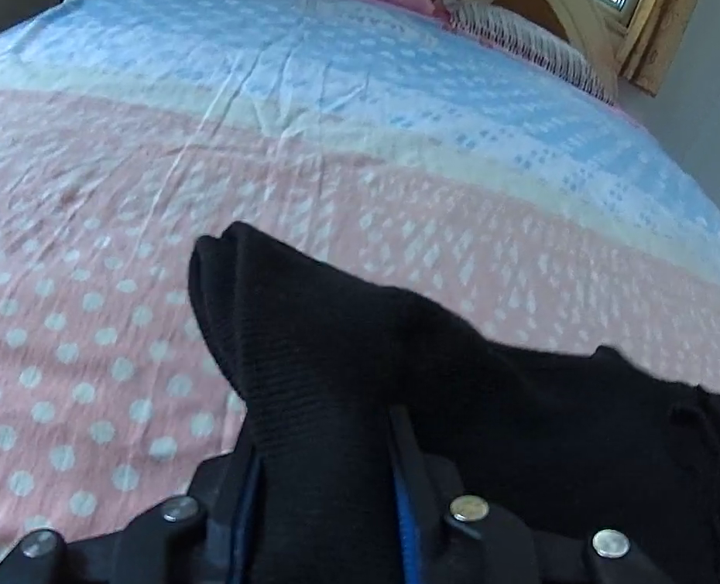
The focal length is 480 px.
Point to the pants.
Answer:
(417, 376)

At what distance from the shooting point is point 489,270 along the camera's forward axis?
0.317 m

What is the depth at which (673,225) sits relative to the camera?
23.66 inches

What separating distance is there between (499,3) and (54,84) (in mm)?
1753

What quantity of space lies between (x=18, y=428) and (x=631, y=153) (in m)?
1.104

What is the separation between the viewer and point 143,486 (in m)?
0.143

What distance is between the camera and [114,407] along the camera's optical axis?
159 mm

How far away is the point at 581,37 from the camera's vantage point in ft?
5.290

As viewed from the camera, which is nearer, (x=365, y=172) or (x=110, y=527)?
(x=110, y=527)

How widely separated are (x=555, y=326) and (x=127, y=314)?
258 millimetres

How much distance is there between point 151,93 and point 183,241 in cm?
20.4

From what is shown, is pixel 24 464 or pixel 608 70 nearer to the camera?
pixel 24 464

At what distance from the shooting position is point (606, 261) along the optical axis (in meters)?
0.406

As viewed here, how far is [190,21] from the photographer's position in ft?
1.869

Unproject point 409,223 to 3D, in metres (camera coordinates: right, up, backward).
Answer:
(0.035, 0.048, -0.326)

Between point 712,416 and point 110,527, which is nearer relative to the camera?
point 110,527

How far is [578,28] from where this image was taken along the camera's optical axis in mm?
1589

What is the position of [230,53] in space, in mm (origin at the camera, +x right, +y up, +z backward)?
(-146, 277, -484)
